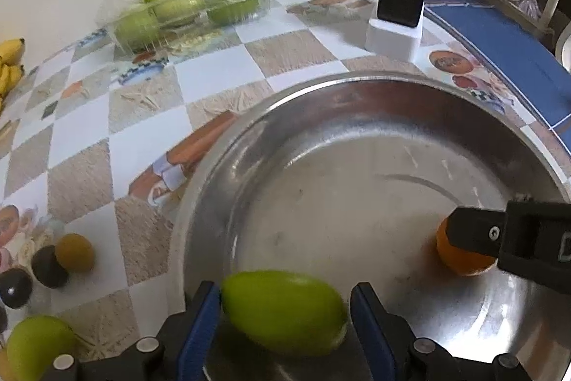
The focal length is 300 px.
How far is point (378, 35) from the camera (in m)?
0.221
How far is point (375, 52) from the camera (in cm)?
23.6
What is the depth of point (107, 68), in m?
0.254
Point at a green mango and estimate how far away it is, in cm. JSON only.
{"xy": [289, 312], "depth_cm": 10.0}
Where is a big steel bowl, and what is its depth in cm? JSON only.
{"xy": [338, 178], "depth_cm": 17.6}
